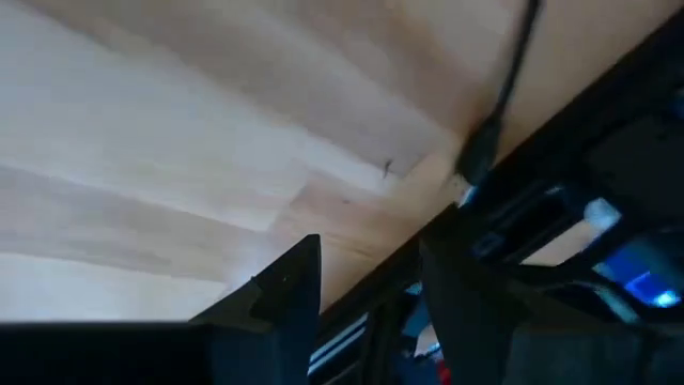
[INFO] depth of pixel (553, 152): 17cm
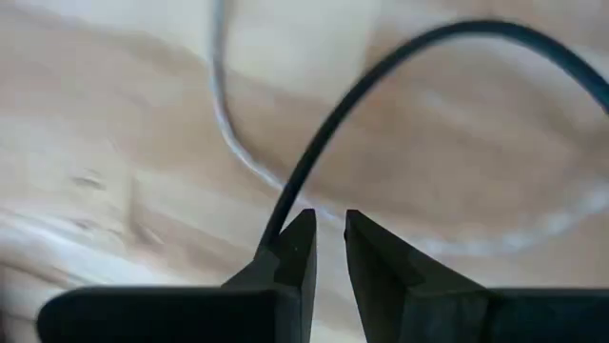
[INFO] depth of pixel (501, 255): 11cm
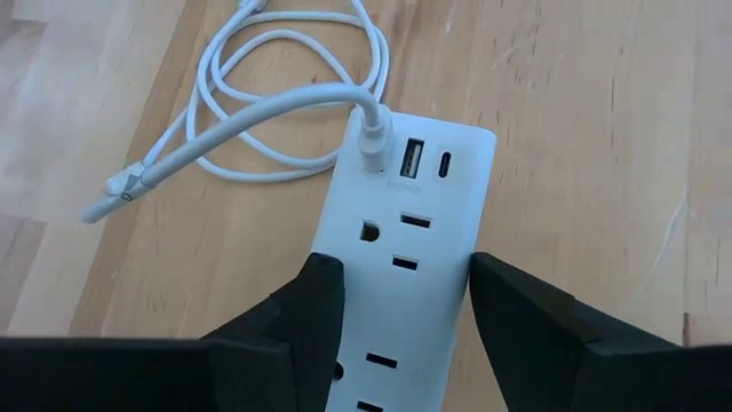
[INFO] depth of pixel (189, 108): 17cm
